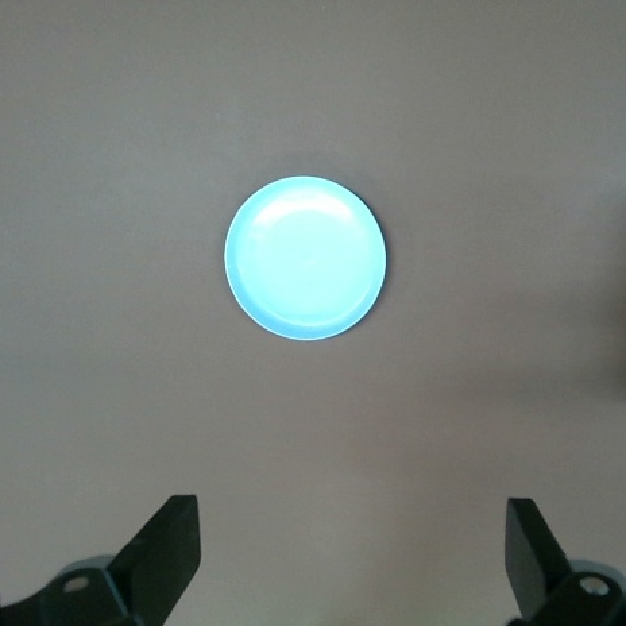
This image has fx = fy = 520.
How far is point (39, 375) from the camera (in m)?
0.655
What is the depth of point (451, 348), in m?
0.622
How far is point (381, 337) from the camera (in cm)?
62.4
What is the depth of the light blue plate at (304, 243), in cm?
59.1
